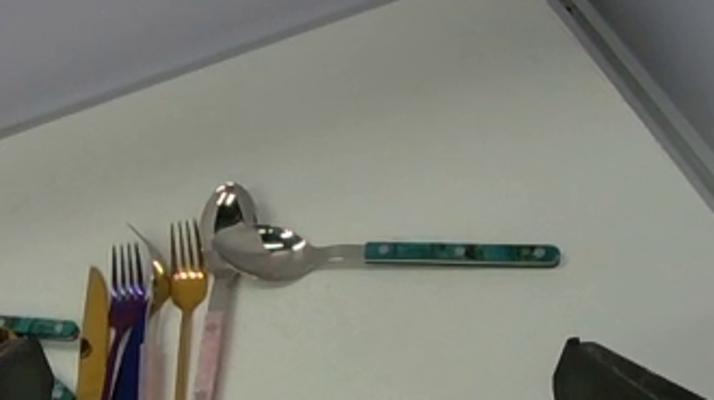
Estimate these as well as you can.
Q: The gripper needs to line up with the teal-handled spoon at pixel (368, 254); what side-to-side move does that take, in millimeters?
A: 43 right
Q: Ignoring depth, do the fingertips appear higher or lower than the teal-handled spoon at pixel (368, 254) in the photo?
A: lower
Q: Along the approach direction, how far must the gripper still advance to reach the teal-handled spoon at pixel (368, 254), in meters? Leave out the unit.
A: 0.256
